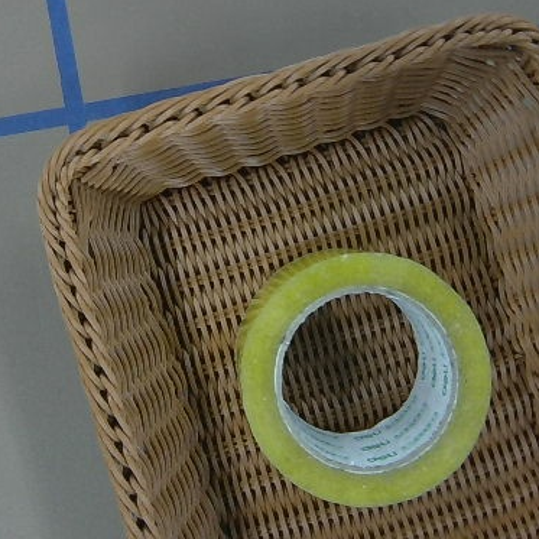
<question>Before I pick it up, is the tape wider than 20 centimetres?
(a) No (b) Yes</question>
<answer>(a)</answer>
<question>Along the viewing direction, how far away is the tape?
(a) 48.2 centimetres (b) 29.7 centimetres</question>
<answer>(b)</answer>
<question>Camera distance of the basket?
(a) 30.1 centimetres (b) 48.7 centimetres</question>
<answer>(a)</answer>
